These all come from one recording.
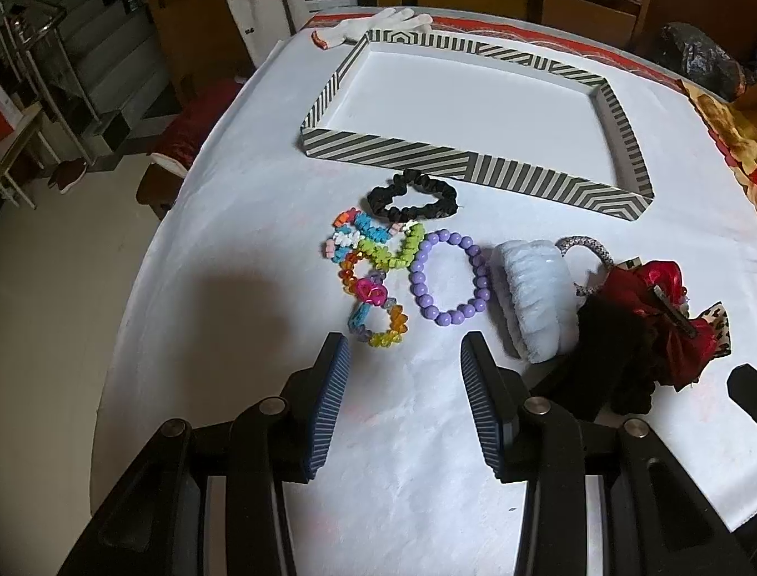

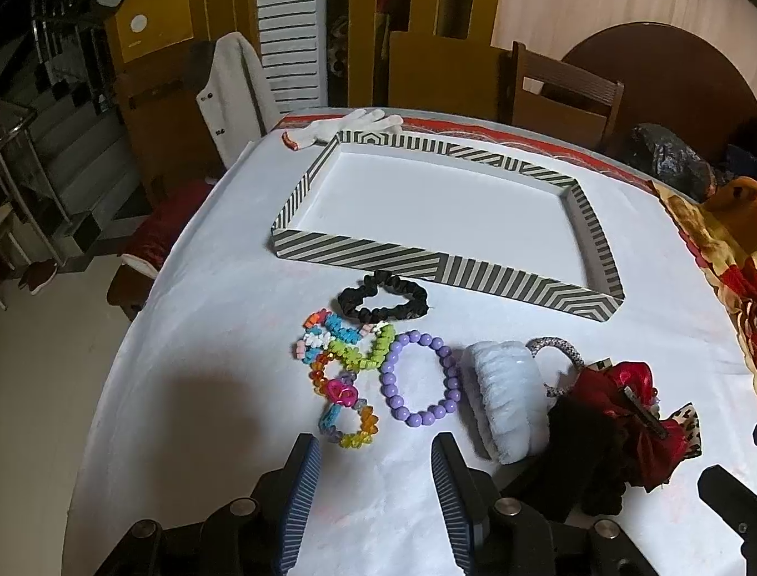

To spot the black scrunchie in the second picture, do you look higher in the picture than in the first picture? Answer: No
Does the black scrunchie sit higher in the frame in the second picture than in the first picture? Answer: No
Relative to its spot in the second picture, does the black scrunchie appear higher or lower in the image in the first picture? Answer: Higher
